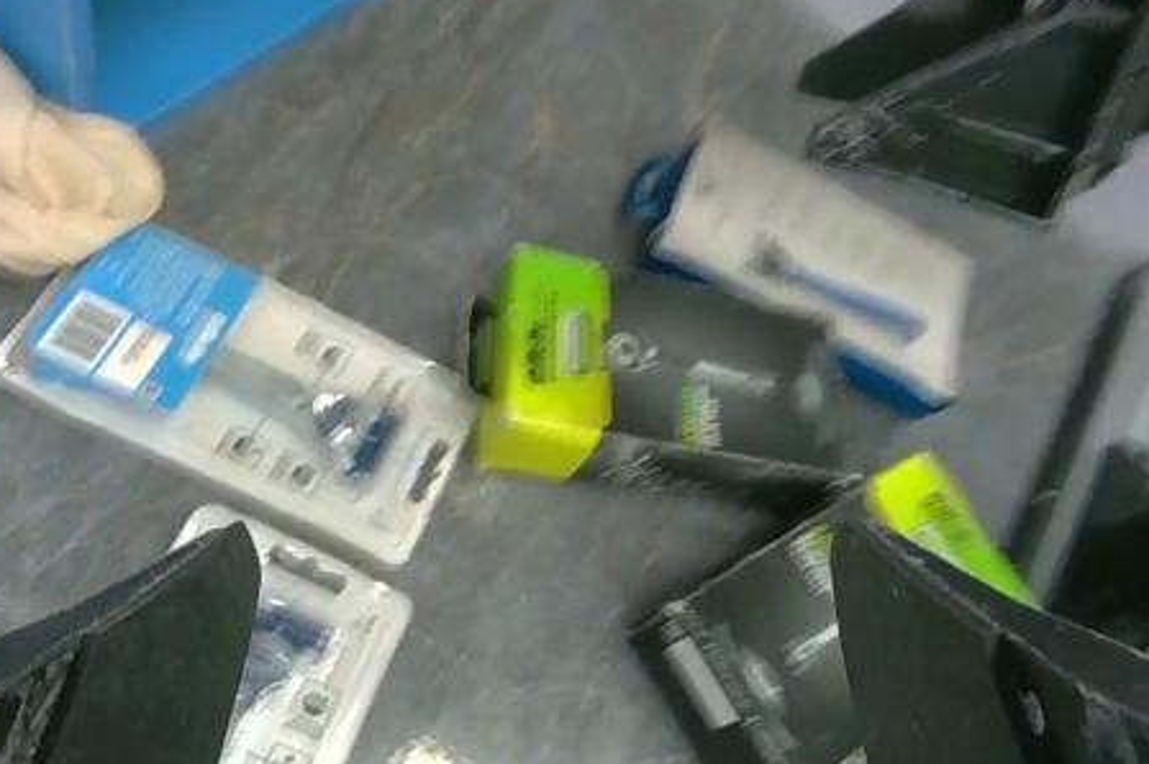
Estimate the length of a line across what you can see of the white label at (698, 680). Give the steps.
True size ~ 4.0 cm
Edge pixels: (676, 645), (726, 726)
Apparent size = sqrt((726 - 676)**2 + (726 - 645)**2) = 95 px
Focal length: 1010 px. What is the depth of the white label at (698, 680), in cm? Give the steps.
Depth = focal length * true size / apparent size = 1010 * 4.0 / 95 = 42.5 cm
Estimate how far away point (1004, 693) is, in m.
0.092
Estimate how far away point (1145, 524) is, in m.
0.553
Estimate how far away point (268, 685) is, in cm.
41.3
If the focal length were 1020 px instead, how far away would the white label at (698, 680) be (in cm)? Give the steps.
Depth = focal length * true size / apparent size = 1020 * 4.0 / 95 = 42.9 cm
